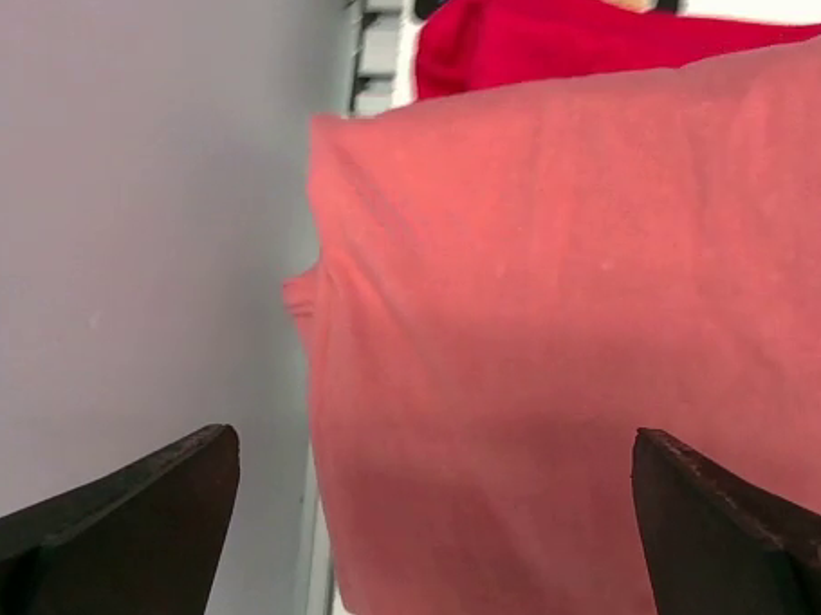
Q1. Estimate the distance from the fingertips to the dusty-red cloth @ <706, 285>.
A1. 0.10 metres

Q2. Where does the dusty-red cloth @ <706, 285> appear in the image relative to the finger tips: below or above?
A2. above

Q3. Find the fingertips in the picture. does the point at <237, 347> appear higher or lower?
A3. higher

